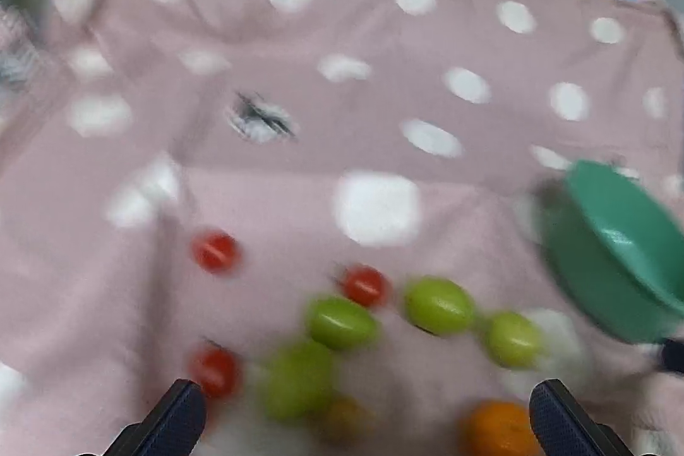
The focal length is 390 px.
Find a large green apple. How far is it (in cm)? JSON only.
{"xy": [437, 304], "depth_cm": 24.0}
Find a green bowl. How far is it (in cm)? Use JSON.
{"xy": [619, 255], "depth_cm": 24.6}
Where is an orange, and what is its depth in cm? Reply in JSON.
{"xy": [500, 443], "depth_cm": 18.0}
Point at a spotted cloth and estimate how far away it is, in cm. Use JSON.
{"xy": [325, 107], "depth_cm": 42.3}
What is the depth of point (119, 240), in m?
0.21
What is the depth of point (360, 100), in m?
0.45
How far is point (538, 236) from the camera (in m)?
0.36
